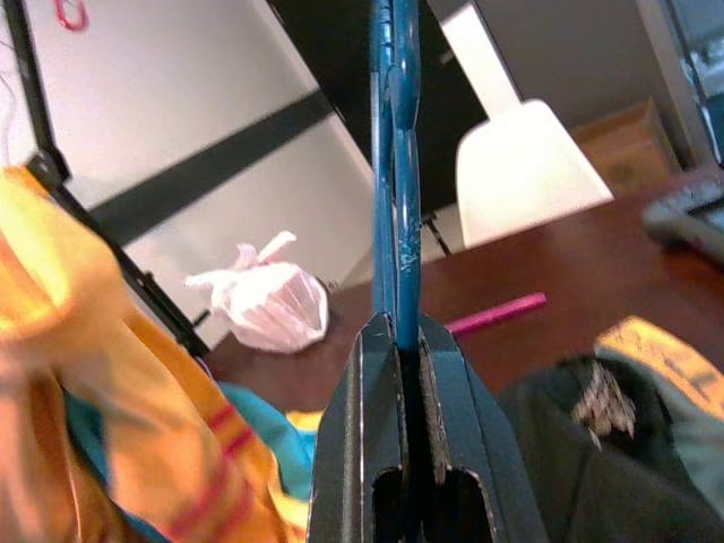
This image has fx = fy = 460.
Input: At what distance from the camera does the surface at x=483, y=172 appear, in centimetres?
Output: 110.4
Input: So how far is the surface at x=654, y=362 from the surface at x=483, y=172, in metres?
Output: 0.900
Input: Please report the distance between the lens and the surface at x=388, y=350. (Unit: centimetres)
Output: 8.5
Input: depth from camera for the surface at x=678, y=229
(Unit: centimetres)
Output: 36.6
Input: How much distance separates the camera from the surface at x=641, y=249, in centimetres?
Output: 41.4
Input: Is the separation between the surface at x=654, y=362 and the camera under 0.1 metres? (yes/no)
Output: no
